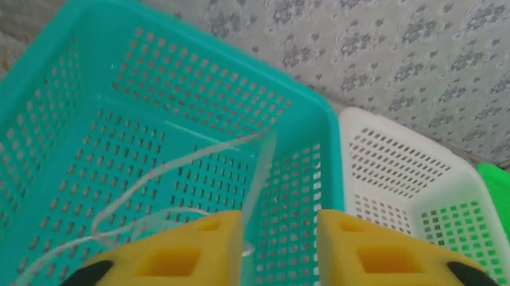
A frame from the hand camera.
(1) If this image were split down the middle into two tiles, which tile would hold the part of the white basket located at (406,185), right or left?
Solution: right
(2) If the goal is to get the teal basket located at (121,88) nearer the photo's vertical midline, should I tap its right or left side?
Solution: left
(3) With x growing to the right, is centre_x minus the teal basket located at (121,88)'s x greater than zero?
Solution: yes
